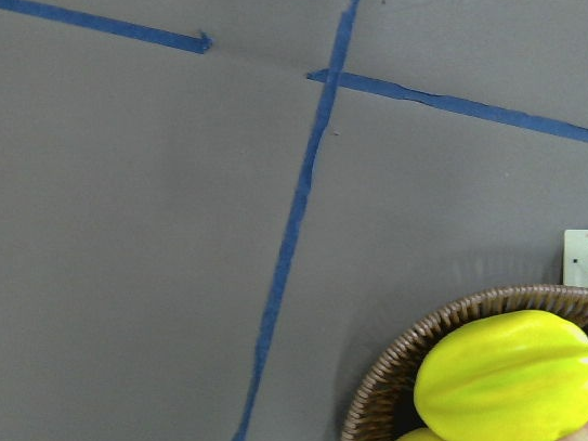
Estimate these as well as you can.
Point (343,371) to point (490,414), how far (inches)? Leave out the unit. -> 4.0
Estimate how far from the lens point (54,22) is. (in inches) Leave out the unit. -> 13.8
From the camera's point of view, how much farther is point (139,362) than point (458,364) (inches)? Leave out the unit. -> 2.6
Depth estimate for point (577,46), please. (in inches) Leave out the unit. -> 13.3
depth from camera for point (30,207)
(in inches) Leave out the unit. -> 13.7
Quick one: depth of point (490,414) (inches)? Leave out the unit. -> 10.6
What's the camera's distance to point (343,371) (inches)? Leave out the unit. -> 13.3
